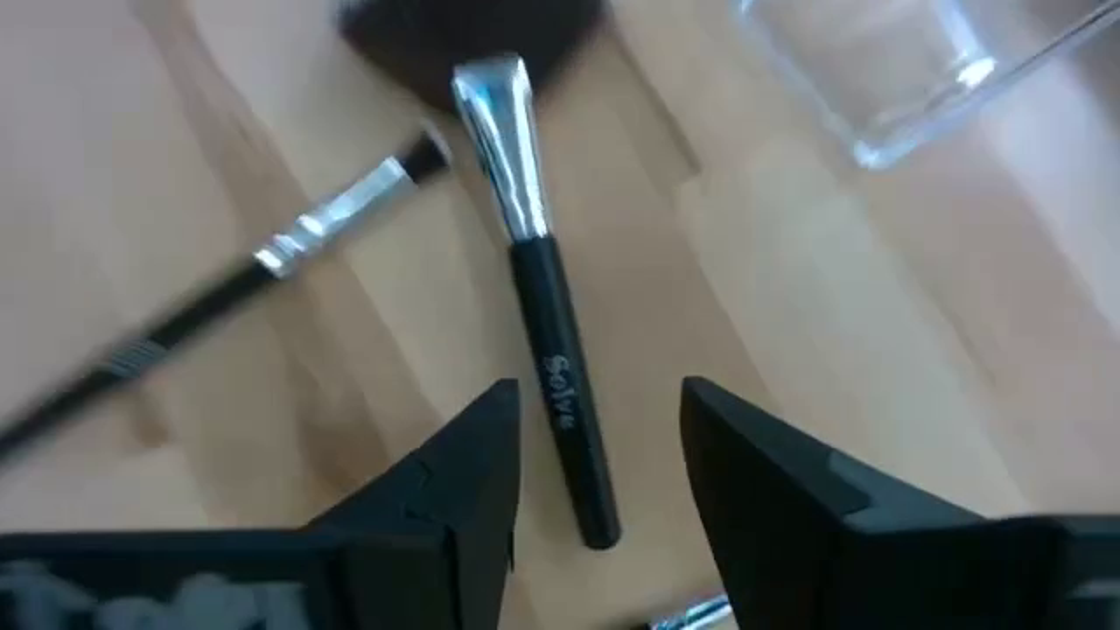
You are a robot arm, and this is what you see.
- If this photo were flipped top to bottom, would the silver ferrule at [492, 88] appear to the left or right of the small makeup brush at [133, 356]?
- Right.
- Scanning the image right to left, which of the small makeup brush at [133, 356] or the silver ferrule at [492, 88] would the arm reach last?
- The small makeup brush.
